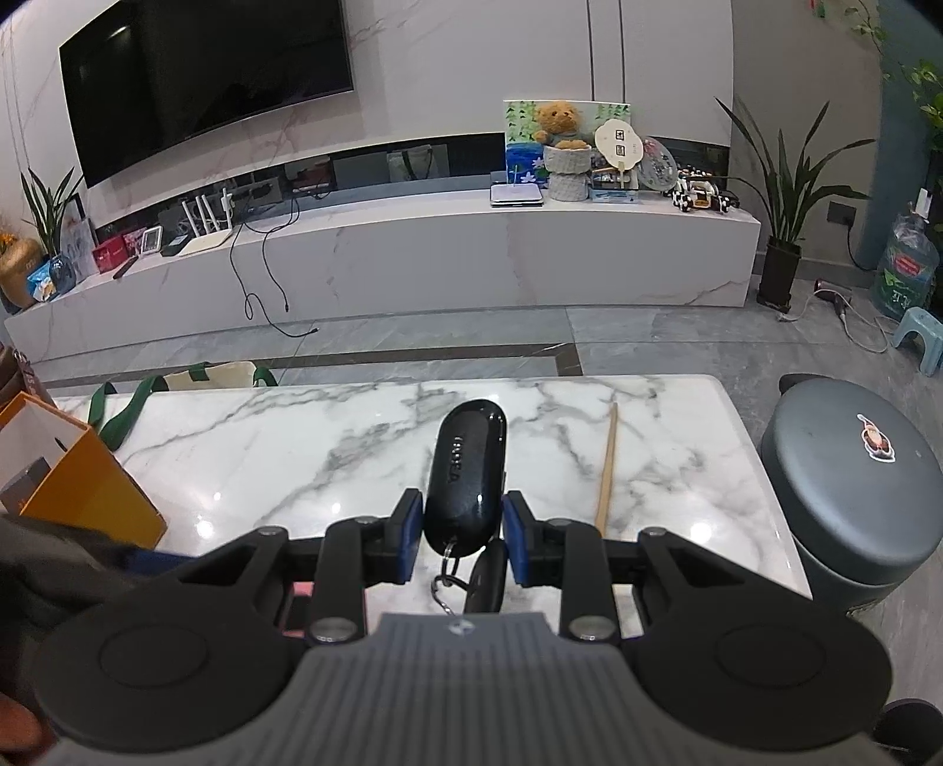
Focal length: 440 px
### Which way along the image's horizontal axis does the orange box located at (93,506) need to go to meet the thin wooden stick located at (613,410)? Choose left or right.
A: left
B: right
B

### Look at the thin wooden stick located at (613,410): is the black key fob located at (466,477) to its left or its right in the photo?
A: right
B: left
B

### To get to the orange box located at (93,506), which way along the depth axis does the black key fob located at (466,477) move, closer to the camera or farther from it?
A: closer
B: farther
B

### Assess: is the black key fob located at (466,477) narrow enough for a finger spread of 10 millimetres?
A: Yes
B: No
B

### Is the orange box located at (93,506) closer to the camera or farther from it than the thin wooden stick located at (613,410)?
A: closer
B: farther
A

